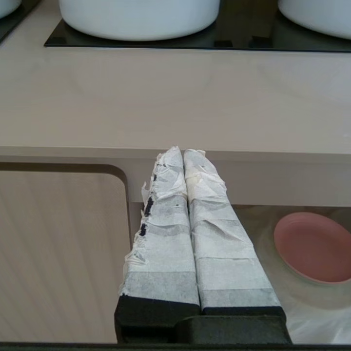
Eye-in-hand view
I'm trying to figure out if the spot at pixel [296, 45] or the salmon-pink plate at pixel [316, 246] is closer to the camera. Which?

the spot at pixel [296, 45]

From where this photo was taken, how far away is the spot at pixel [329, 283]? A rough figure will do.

693 millimetres

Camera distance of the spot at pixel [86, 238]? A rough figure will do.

463 millimetres

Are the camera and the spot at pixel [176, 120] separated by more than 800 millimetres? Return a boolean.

false

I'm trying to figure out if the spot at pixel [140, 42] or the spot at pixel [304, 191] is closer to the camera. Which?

the spot at pixel [304, 191]

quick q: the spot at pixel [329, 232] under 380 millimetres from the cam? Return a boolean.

false

